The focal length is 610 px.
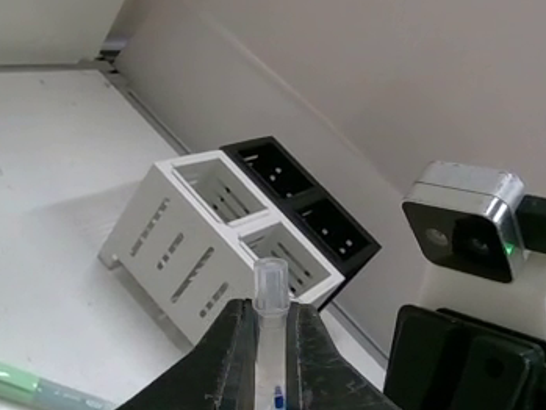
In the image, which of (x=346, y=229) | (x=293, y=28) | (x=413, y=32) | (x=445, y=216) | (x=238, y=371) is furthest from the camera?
(x=293, y=28)

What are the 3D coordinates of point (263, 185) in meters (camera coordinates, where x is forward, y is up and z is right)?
(0.645, 0.020, -0.009)

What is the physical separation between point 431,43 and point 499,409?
23.63 inches

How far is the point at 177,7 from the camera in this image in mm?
923

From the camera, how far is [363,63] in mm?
787

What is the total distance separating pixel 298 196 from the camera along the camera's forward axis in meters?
0.670

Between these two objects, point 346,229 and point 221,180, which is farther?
point 346,229

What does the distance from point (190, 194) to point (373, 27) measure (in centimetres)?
35.8

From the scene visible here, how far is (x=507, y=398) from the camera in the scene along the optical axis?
0.674 feet

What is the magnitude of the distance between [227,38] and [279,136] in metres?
0.159

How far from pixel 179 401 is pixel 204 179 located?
561 mm

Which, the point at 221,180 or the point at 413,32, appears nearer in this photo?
the point at 221,180

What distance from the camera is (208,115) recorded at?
92.0 centimetres

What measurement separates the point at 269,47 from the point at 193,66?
13.2 centimetres

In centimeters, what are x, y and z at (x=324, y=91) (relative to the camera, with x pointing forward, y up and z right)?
(82.5, 15.0, 6.9)

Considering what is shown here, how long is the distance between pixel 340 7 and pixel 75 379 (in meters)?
0.542

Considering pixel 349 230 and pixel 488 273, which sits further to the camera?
pixel 349 230

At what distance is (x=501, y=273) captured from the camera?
0.746 ft

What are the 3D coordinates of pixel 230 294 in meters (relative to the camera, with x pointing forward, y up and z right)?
(0.547, -0.081, -0.037)

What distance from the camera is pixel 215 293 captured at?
556mm

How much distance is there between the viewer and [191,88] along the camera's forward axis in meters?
0.928

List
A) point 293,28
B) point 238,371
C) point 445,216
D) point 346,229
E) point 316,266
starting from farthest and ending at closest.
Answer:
point 293,28 > point 346,229 > point 316,266 > point 445,216 > point 238,371

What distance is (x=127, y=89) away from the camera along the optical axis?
3.074 feet
